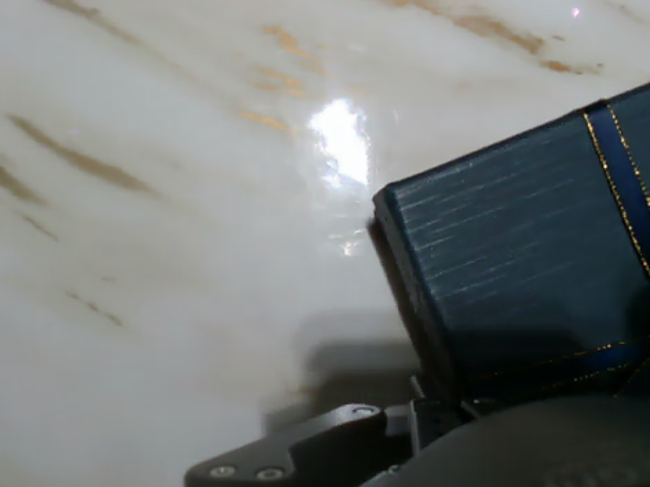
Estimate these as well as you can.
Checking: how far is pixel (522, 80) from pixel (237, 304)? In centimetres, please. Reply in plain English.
The estimated distance from pixel (237, 304) to pixel (522, 80) is 16.5 cm.
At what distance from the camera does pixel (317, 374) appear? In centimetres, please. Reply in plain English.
The scene depth at pixel (317, 374) is 28.4 cm.
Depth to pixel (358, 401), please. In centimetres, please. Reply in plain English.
The image puts pixel (358, 401) at a depth of 28.4 cm.
